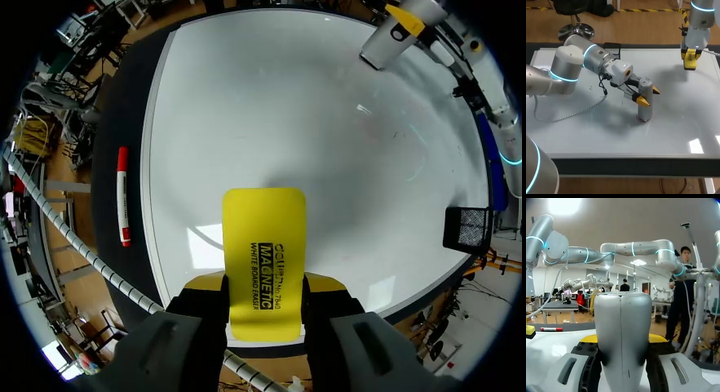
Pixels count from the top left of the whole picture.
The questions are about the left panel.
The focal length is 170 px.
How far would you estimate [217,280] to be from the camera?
0.084 m

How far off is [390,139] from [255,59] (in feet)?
0.698

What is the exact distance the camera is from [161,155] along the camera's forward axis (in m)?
0.180

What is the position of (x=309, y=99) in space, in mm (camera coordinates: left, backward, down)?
(-54, -178, -120)

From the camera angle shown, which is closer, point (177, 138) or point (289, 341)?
point (289, 341)

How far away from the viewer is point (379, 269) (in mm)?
176

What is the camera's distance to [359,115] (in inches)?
6.97

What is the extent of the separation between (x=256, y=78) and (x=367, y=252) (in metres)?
0.256

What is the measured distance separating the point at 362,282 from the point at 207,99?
0.303 m

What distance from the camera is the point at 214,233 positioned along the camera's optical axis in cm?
17.9

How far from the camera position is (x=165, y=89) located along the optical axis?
0.181 m

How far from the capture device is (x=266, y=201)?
95 mm

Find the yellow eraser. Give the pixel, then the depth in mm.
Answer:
(263,236), 92 mm

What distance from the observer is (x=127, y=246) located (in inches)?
7.35

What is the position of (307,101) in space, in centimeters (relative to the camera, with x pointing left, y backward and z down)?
(-5.1, -17.8, -11.8)

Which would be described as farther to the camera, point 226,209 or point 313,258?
point 313,258

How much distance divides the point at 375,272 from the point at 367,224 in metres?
0.068
